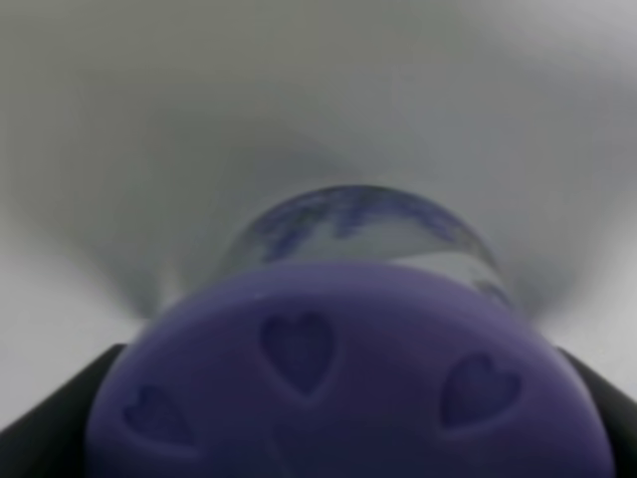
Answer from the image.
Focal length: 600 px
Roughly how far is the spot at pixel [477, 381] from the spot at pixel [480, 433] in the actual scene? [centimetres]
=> About 0.7 cm
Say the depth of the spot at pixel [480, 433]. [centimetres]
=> About 7.6 cm
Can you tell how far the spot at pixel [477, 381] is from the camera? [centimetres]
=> About 7.5 cm
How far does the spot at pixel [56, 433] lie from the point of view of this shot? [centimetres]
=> About 8.4 cm
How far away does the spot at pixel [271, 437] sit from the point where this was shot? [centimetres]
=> About 7.8 cm
